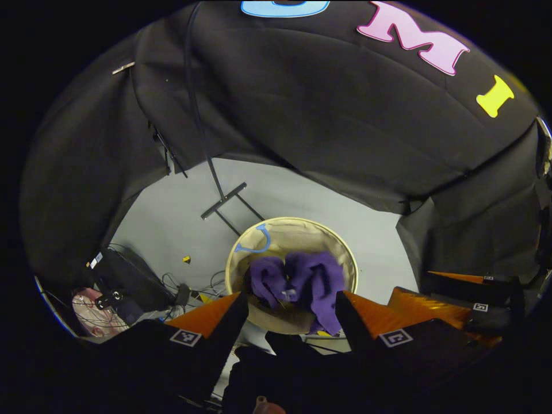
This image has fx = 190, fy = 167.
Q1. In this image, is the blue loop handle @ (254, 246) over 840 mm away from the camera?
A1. no

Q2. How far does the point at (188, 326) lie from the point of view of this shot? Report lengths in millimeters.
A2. about 79 mm

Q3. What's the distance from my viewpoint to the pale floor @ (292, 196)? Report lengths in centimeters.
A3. about 103.5 cm

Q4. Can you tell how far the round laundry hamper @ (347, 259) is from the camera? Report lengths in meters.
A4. about 0.465 m

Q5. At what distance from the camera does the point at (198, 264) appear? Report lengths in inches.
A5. about 32.8 in

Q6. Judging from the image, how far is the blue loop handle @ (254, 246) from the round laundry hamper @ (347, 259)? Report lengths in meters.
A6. about 0.271 m

